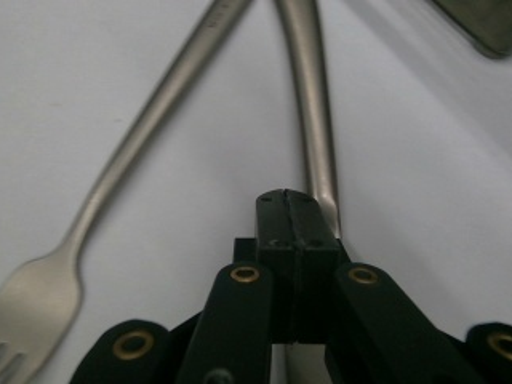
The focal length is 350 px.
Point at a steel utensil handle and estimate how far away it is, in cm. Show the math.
Pixel: (312, 120)
Edge pixels: (300, 120), (330, 115)
Size in pixels = sqrt((330 - 300)^2 + (120 - 115)^2) = 30 px
Real size ≈ 1.1 cm
Distance from the camera = focal length * real size / size in pixels = 350 * 1.1 / 30 = 12.8 cm
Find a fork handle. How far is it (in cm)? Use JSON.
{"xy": [221, 18], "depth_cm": 13.1}
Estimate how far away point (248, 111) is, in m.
0.123
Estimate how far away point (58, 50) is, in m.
0.126
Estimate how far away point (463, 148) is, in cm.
12.5
